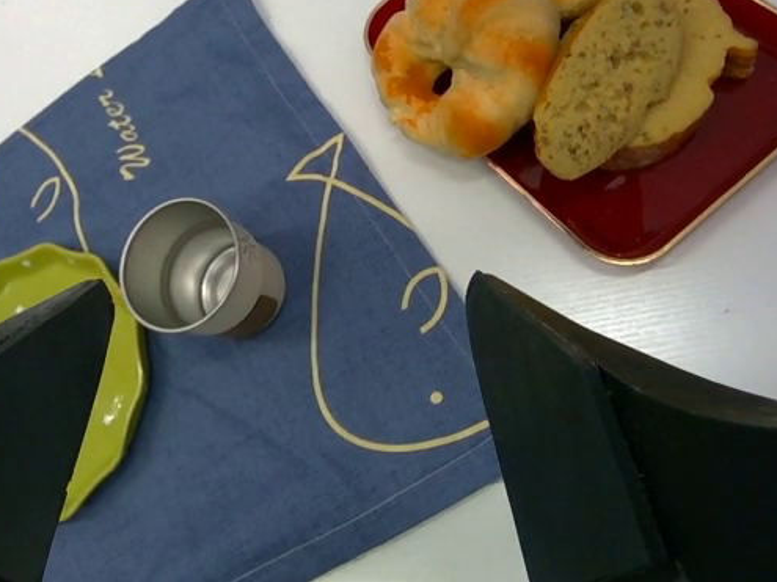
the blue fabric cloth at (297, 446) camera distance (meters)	0.371
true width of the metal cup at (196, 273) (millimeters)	100
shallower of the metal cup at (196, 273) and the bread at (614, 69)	bread
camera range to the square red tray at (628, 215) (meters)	0.346
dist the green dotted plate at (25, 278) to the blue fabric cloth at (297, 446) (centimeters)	25.3
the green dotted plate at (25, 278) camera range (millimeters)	477
